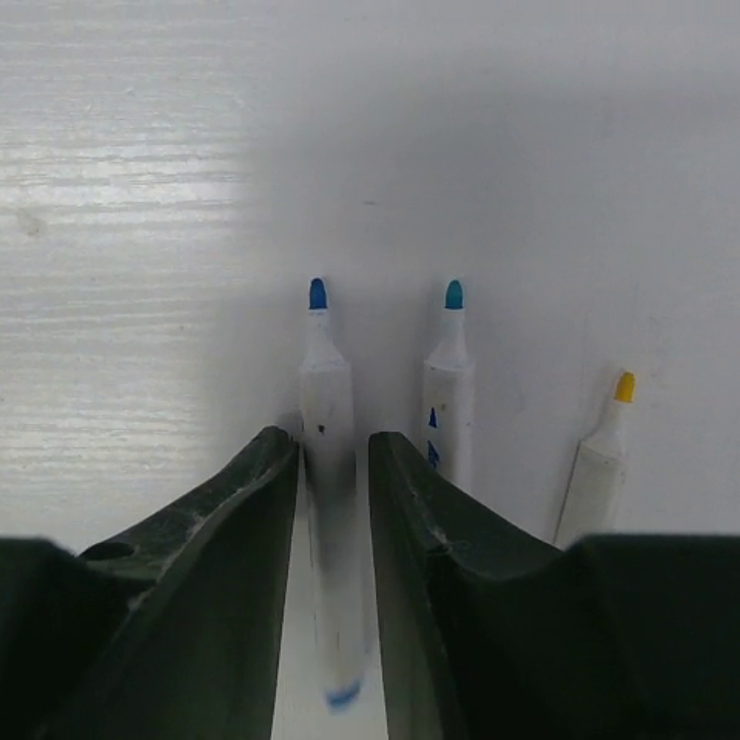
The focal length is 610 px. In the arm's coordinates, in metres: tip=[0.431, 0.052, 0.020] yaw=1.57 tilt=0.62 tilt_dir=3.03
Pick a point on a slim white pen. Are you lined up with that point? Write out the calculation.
Slim white pen: at (446, 412)
Where the gripper would land if lowered straight down: (331, 441)
Gap right in the picture ~ 0.028 m
Gap up in the picture ~ 0.008 m
Picture right, in the arm's axes = (cos(yaw), sin(yaw)) = (cos(1.57), sin(1.57)) = (0.001, 1.000)
Picture up, in the arm's axes = (-sin(yaw), cos(yaw)) = (-1.000, 0.001)
Move = gap right * picture right + gap up * picture up = 0.028 * (0.001, 1.000) + 0.008 * (-1.000, 0.001) = (-0.008, 0.028) m
Target = tip + move = (0.431, 0.052) + (-0.008, 0.028) = (0.423, 0.080) m
Length of the move = sqrt((-0.008)**2 + 0.028**2) = 0.029 m
Lined up (within 0.02 m)? 0.029 >= 0.02, so no
